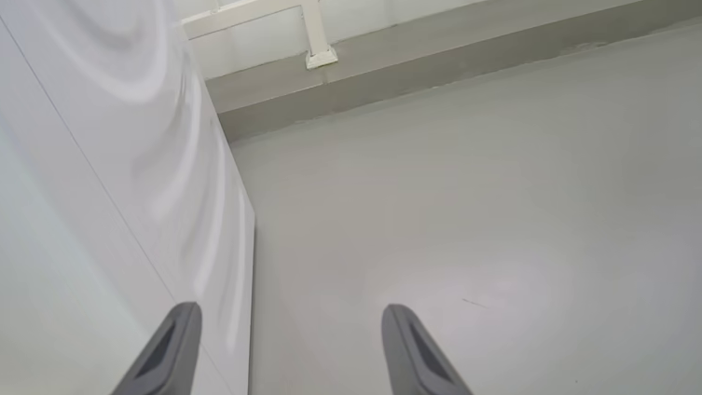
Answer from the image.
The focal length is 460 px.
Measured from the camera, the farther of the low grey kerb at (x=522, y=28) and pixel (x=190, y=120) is the low grey kerb at (x=522, y=28).
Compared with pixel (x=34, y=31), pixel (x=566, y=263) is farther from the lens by 12.9 inches.
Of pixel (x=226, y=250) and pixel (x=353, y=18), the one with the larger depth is pixel (x=353, y=18).
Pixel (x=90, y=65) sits 12.8 inches from the camera.
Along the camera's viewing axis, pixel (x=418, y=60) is 41.7 inches out.
